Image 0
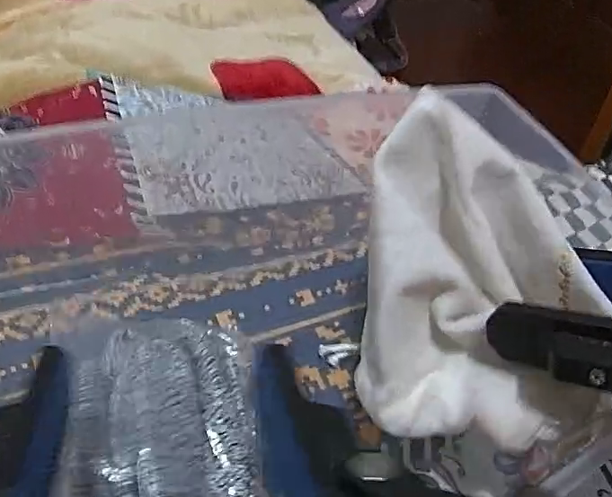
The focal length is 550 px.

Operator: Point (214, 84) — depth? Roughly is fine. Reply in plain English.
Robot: 17 inches.
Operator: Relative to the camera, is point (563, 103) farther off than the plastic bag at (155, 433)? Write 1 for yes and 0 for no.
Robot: 1
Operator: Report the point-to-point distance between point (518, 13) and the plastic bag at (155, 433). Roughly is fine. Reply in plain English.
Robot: Looks like 87 inches.
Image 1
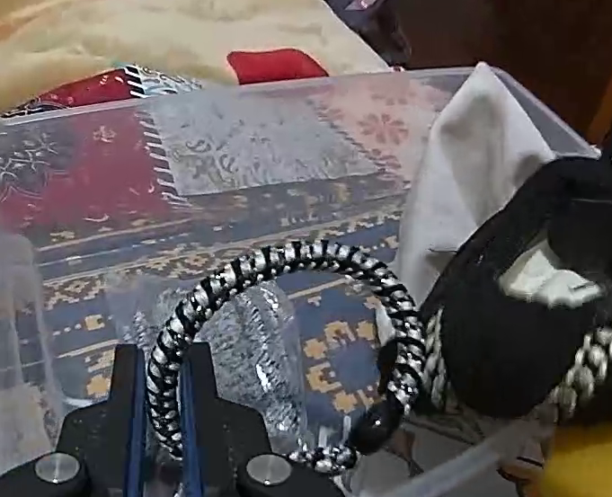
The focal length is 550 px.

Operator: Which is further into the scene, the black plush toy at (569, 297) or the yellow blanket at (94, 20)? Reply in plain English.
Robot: The yellow blanket is more distant.
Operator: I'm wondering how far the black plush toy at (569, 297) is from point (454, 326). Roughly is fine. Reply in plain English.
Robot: 1 inch or so.
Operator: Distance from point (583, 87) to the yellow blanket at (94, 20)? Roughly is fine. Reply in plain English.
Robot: I get 71 inches.
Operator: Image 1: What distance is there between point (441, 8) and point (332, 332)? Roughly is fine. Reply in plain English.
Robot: Looks like 79 inches.
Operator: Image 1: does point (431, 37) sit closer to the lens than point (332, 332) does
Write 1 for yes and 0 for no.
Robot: 0
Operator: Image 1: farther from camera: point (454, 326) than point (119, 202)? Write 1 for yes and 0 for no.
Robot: 0
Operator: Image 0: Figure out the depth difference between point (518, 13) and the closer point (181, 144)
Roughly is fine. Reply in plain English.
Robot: 68 inches behind.
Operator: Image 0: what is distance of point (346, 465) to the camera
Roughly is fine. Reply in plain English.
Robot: Roughly 3 inches.
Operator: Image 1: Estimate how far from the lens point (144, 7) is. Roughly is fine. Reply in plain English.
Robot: It's roughly 19 inches from the lens.
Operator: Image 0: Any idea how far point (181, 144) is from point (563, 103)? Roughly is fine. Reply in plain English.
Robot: The distance is about 71 inches.
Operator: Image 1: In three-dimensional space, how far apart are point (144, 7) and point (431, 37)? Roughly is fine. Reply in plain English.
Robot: The distance is about 58 inches.
